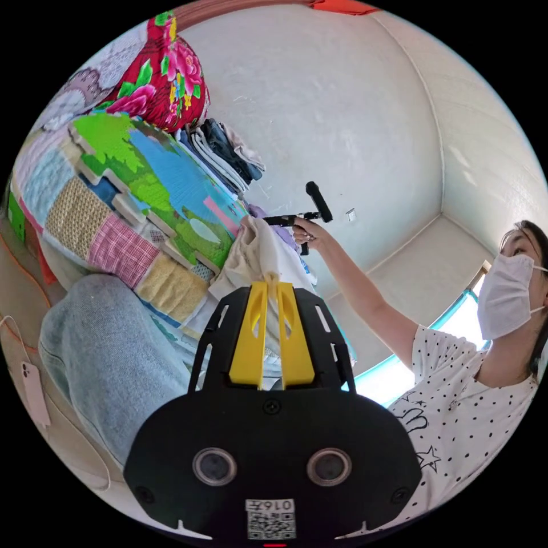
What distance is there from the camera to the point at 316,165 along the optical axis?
1.216 metres

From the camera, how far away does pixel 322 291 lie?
8.136 feet

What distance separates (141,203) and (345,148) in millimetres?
1697

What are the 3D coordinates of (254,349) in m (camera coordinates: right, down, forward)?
(-0.011, 0.033, 0.073)

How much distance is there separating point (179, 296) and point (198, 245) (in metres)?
0.092

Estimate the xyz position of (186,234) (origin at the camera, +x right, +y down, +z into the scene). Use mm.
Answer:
(-150, -75, 239)

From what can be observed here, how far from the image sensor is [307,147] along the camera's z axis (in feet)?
3.570

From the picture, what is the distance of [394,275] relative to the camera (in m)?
2.161

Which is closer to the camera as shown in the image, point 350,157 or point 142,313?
point 142,313

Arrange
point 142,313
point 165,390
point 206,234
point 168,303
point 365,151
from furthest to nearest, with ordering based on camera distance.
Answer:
1. point 365,151
2. point 206,234
3. point 168,303
4. point 142,313
5. point 165,390

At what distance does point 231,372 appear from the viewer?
62 mm

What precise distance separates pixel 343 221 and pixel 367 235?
19.94 inches

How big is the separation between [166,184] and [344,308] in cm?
262.3

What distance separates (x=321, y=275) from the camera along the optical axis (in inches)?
88.10

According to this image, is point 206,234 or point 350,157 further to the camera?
point 350,157

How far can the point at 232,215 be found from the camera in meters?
0.579

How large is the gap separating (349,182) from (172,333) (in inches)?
72.51

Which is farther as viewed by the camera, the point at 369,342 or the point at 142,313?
the point at 369,342

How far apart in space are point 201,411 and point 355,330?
8.317 ft

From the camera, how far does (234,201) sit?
2.743ft

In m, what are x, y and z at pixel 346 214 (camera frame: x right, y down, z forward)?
(0.791, -0.742, 1.637)

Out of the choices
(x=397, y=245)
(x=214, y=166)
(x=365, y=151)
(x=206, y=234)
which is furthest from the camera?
(x=397, y=245)

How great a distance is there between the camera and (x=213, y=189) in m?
0.570
